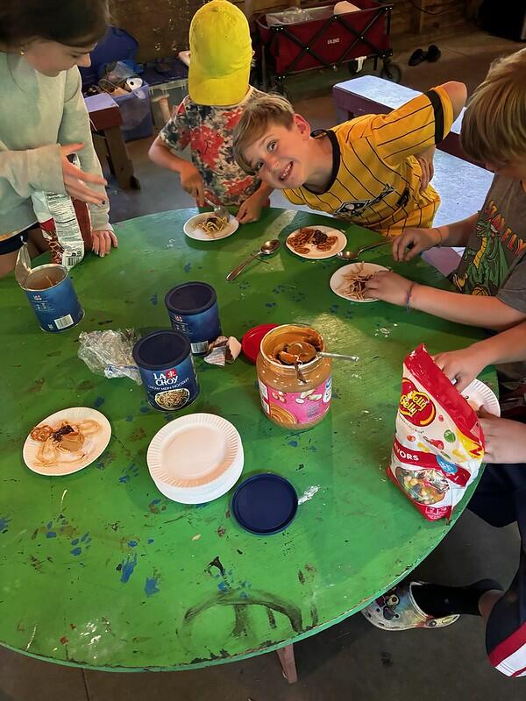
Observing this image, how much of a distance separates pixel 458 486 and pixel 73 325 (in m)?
0.93

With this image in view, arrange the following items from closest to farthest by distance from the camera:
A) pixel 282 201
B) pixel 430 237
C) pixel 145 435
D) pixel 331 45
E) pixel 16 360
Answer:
pixel 145 435
pixel 16 360
pixel 430 237
pixel 282 201
pixel 331 45

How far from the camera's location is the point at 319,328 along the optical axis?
3.84 feet

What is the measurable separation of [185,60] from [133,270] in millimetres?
3023

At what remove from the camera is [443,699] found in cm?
131

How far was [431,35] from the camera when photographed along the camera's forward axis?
225 inches

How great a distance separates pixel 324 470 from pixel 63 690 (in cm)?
110

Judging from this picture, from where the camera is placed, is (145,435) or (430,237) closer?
(145,435)

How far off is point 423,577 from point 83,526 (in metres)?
1.10

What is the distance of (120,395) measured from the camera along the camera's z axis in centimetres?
107

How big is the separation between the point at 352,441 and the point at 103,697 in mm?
1070

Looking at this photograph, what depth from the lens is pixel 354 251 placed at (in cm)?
139

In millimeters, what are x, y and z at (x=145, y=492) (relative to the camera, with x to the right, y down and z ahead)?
(-204, 248, 883)

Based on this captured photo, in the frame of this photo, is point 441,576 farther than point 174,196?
No

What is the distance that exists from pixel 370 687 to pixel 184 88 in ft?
14.4

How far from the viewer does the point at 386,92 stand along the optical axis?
9.72ft

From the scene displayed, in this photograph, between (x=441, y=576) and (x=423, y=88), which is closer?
(x=441, y=576)

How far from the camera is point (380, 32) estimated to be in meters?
4.54

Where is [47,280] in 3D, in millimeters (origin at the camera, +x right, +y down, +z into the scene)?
(-508, -165, 1197)

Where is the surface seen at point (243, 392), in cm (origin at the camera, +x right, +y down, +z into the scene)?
(-4, 9, 105)

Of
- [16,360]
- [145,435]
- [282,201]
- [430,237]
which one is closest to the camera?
[145,435]

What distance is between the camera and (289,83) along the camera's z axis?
5020 mm

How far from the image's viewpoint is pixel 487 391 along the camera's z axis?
39.6 inches
